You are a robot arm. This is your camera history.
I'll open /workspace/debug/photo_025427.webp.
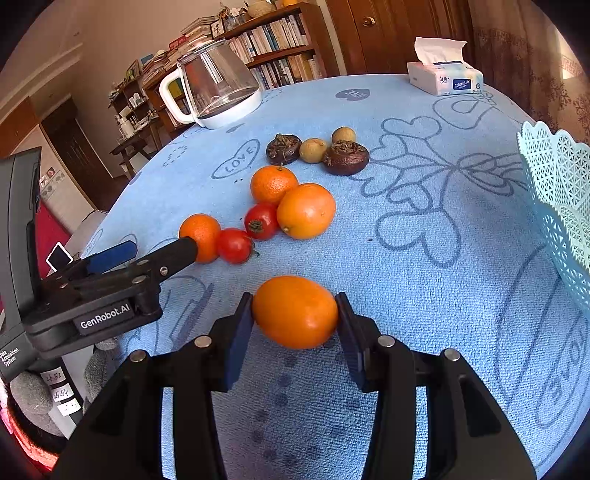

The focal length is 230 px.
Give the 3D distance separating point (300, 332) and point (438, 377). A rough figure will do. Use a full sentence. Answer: distance from point (300, 332) to point (438, 377) is roughly 6 centimeters
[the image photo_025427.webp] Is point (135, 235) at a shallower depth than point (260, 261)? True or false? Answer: False
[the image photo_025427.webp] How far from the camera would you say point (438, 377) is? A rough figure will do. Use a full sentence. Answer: Along the camera's viewing axis, point (438, 377) is 6 centimeters out.
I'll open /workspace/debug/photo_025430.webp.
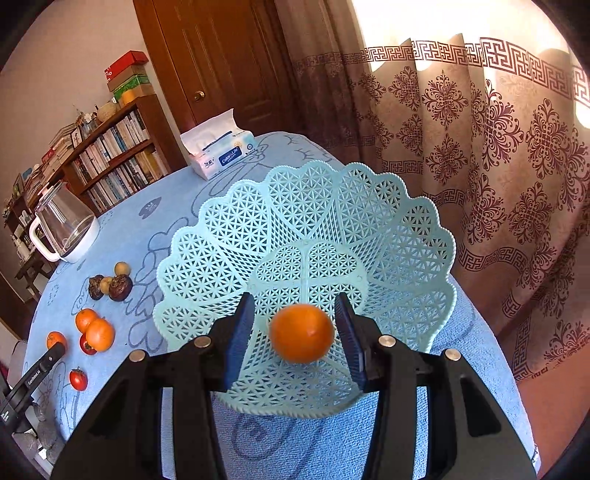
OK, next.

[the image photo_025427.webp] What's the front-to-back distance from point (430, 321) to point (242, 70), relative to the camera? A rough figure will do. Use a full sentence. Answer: Along the optical axis, point (242, 70) lies beyond point (430, 321) by 26 centimeters.
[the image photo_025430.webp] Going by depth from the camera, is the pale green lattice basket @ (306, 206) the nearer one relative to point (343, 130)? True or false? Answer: True
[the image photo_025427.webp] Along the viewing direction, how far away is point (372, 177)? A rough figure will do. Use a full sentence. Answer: By my estimate, point (372, 177) is 18 centimeters from the camera.
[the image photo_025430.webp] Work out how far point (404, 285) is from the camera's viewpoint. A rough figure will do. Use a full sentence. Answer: By my estimate, point (404, 285) is 14 centimeters from the camera.
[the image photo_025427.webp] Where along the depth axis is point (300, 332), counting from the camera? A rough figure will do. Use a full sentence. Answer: Point (300, 332) has a depth from the camera of 10 centimeters.
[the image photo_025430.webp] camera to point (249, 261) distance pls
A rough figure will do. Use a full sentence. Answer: In camera coordinates, point (249, 261) has a depth of 22 centimeters.
